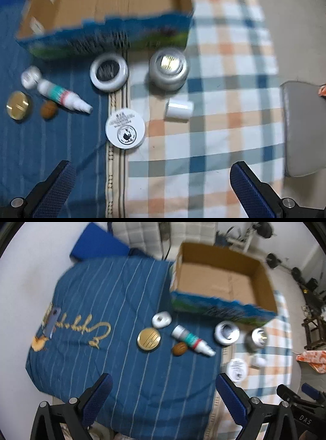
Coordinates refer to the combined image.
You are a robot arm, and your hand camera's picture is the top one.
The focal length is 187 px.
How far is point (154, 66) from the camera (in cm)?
31.0
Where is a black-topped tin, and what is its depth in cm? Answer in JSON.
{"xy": [109, 72], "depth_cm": 33.2}
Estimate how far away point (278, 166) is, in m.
0.296
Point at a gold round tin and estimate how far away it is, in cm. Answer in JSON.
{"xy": [17, 101], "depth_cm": 33.9}
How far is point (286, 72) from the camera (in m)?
1.067
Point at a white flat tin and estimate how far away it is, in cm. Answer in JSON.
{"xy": [125, 132], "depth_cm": 29.6}
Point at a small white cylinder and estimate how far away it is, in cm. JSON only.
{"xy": [179, 110], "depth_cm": 31.1}
